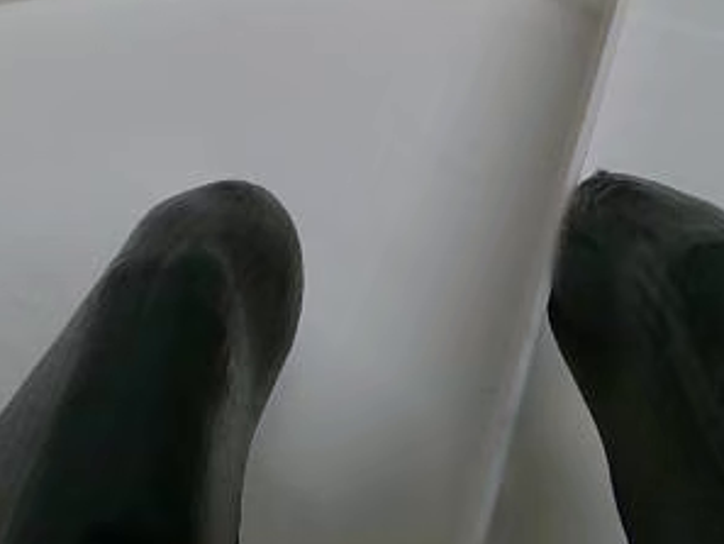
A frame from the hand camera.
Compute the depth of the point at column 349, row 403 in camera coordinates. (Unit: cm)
12.0 cm
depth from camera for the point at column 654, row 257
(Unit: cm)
7.6 cm
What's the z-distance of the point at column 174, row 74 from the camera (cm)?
15.5 cm
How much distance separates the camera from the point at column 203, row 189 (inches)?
3.8 in
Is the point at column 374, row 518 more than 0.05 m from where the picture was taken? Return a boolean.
true
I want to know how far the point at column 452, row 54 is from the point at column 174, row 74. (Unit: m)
0.044 m
